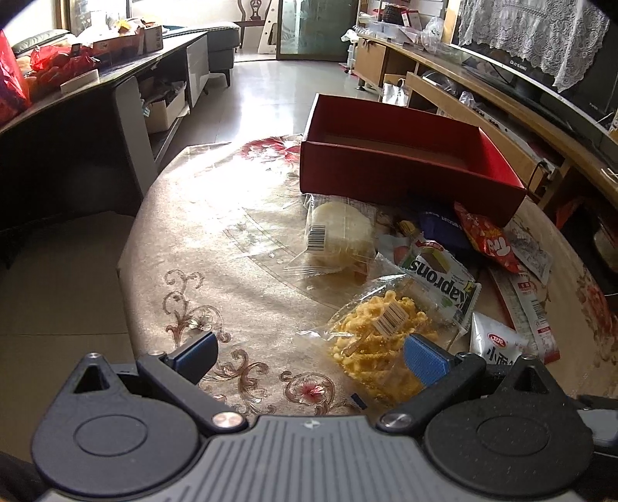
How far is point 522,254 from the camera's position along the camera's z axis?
11.38 inches

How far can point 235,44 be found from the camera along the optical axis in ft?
4.03

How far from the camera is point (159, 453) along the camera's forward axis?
0.04m

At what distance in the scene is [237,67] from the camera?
1.83m

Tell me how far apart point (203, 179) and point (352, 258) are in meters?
0.22

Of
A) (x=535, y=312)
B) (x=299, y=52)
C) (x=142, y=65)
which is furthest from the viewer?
(x=299, y=52)

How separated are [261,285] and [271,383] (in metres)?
0.09

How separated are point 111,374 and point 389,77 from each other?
136.0 cm

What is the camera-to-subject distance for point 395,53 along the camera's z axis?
103.4 cm

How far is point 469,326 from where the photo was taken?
229 millimetres

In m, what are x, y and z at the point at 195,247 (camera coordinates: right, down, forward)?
(-0.114, -0.021, 0.264)

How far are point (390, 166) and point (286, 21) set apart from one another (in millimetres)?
2647

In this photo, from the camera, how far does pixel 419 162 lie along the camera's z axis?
0.886ft

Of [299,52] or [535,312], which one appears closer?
[535,312]

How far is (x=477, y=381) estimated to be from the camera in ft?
0.26

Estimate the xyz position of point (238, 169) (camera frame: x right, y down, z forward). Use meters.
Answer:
(-0.096, -0.127, 0.346)

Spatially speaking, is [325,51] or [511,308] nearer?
[511,308]

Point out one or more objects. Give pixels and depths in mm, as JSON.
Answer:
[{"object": "empty red box", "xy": [406, 170], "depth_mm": 281}, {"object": "round table", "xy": [216, 239], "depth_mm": 272}, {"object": "pale cake pack", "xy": [340, 236], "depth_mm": 231}, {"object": "wooden TV bench", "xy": [502, 97], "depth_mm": 492}, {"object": "dark sideboard", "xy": [97, 116], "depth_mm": 340}, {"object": "red chip bag", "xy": [487, 239], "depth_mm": 276}]
